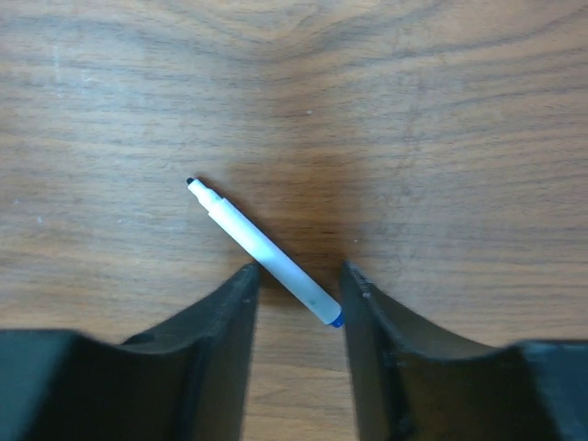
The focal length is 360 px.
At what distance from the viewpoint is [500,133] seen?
0.443 feet

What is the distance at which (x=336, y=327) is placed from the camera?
6.39 inches

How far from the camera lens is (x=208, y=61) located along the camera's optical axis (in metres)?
0.125

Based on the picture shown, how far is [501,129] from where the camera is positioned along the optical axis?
0.442 ft

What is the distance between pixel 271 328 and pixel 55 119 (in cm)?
11.9

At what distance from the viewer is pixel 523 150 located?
0.137m

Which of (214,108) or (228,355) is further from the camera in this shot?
(214,108)

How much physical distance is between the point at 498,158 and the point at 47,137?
0.561 feet

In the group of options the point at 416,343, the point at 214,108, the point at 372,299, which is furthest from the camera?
the point at 214,108

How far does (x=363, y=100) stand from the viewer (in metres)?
0.131

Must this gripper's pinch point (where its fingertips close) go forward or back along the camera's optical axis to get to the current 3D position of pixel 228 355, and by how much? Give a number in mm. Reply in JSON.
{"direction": "back", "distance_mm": 57}

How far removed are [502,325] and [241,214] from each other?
127 mm

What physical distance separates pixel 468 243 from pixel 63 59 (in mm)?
167

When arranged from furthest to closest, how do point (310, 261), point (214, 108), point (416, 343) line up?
point (310, 261)
point (214, 108)
point (416, 343)

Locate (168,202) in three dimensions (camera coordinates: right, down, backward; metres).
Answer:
(-0.052, -0.009, -0.142)

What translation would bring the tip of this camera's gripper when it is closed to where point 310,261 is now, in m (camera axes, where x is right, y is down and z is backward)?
(0.005, -0.003, -0.002)

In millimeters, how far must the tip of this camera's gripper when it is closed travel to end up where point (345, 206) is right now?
33

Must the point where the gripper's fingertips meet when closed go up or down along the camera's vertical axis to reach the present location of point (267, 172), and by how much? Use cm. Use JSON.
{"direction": "up", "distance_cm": 3.9}

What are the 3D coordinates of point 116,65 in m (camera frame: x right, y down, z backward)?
(-0.065, -0.056, -0.126)

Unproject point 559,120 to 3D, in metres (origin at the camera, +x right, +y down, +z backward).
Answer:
(0.097, -0.040, -0.134)

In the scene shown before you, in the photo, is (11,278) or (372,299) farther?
(11,278)

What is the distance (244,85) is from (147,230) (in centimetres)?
6.9

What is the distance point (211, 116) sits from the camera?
0.431 ft

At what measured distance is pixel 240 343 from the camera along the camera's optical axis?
109 mm

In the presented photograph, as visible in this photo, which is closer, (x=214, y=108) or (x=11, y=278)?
(x=214, y=108)

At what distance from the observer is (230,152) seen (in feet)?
0.446
